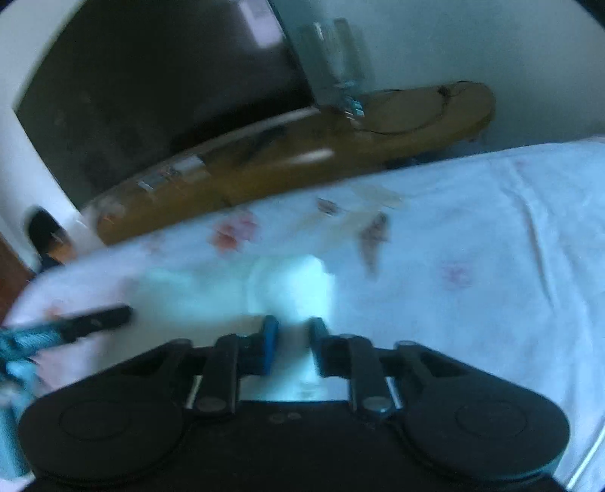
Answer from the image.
Query: Point <230, 194>: more than 44 in from the lens or not?
(a) Yes (b) No
Result: (b)
Query: Estimate the camera's range to point <494, 203>.
(a) 8 in (b) 17 in
Result: (a)
Query: Straight-line distance, point <489, 275> to point <494, 203>?
(a) 1 in (b) 3 in (c) 2 in (d) 6 in
Result: (b)
Query: Find the depth of point <138, 252>.
(a) 15 in (b) 7 in
Result: (a)
Query: What is the distance between point <377, 49> and point <298, 182>, measured point to point?
(a) 11 in (b) 21 in
Result: (b)
Query: If I'm looking through this camera, how far away is point <155, 170>?
(a) 64 in (b) 33 in (c) 123 in
Result: (b)
Query: Point <489, 275> is how far from the camera? Give it in inches. Roughly is fine.
Result: 6 in
Query: what depth is point <377, 49> at
(a) 26 in (b) 8 in (c) 46 in (d) 15 in
Result: (a)
